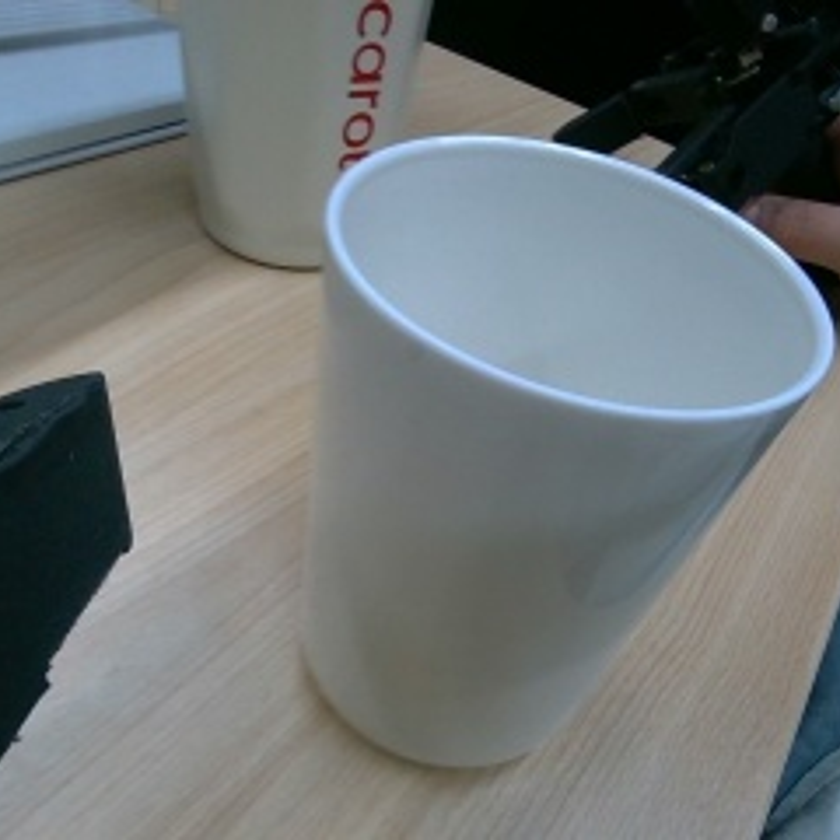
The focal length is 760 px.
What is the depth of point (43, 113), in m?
0.29
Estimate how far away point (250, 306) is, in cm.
25.5
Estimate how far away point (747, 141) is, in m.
0.28
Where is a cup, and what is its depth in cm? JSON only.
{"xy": [299, 64], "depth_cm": 22.2}
